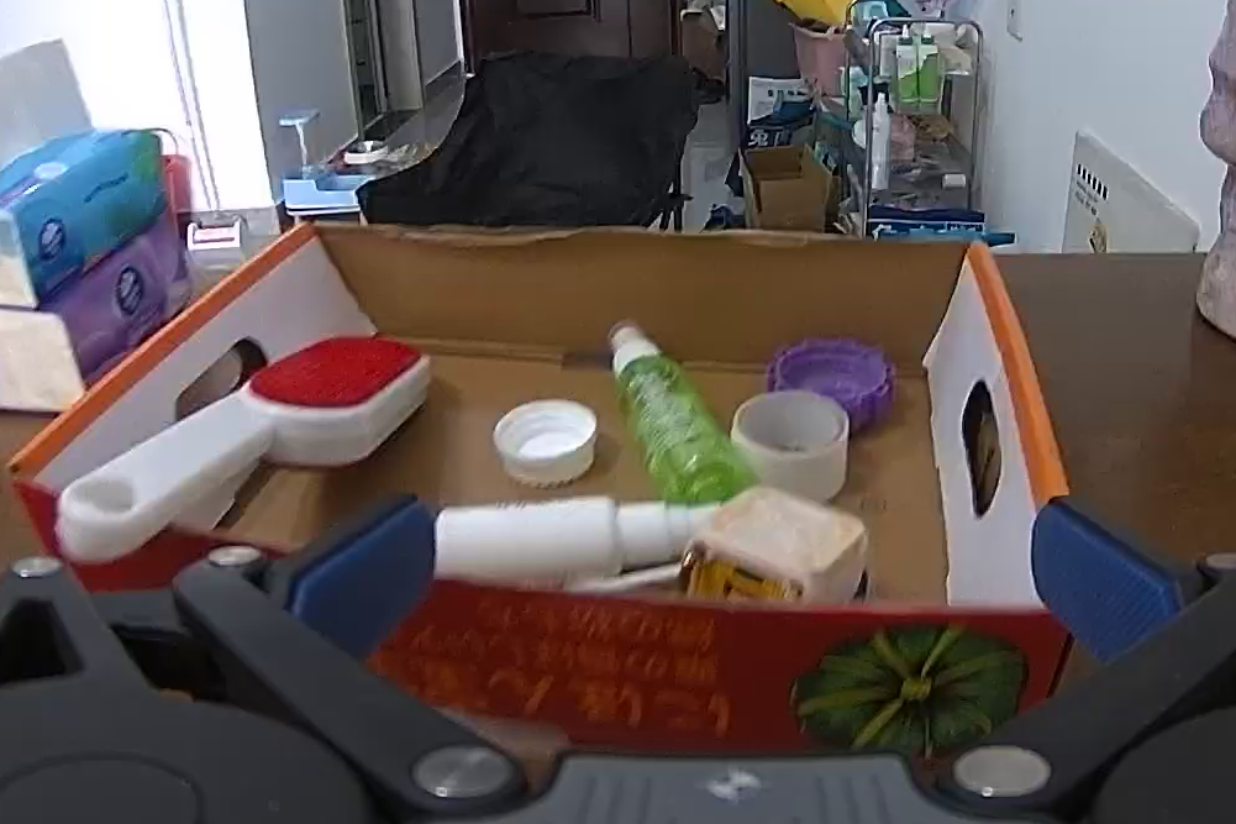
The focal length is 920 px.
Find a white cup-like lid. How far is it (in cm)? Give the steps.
Location: (793, 441)
Edge pixels: (731, 425), (848, 455)
Apparent size = sqrt((848 - 731)^2 + (455 - 425)^2) = 121 px
True size: about 4.7 cm
Depth = focal length * true size / apparent size = 920 * 4.7 / 121 = 35.7 cm
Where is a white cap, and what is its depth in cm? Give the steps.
Location: (546, 441)
Edge pixels: (493, 444), (597, 444)
Apparent size = 597 - 493 = 104 px
True size: about 4.2 cm
Depth = focal length * true size / apparent size = 920 * 4.2 / 104 = 37.2 cm
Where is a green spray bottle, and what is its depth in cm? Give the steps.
Location: (673, 420)
Edge pixels: (634, 441), (700, 395)
Apparent size = sqrt((700 - 634)^2 + (441 - 395)^2) = 80 px
True size: about 3.1 cm
Depth = focal length * true size / apparent size = 920 * 3.1 / 80 = 35.6 cm
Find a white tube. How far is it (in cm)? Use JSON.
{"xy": [562, 531], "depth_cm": 29.1}
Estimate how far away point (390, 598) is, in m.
0.11
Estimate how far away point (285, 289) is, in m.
0.40
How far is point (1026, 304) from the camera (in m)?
0.50
